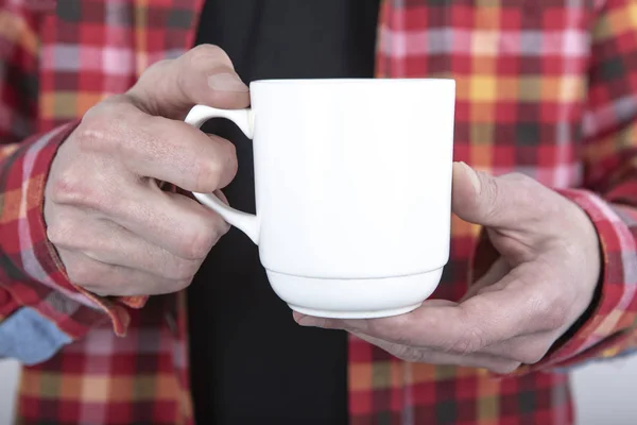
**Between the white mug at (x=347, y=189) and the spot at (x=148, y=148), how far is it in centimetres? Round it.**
9

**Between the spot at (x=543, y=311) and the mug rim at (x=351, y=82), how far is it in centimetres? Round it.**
16

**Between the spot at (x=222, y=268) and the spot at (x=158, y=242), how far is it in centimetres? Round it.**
15

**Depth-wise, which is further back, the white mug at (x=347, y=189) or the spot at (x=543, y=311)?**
spot at (x=543, y=311)

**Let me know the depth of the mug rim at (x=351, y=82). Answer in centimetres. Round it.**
40

